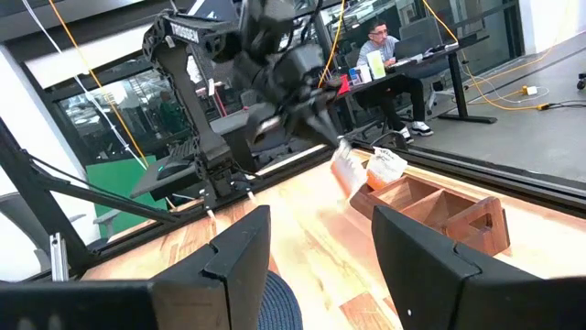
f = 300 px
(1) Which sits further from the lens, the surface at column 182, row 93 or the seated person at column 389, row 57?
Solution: the seated person at column 389, row 57
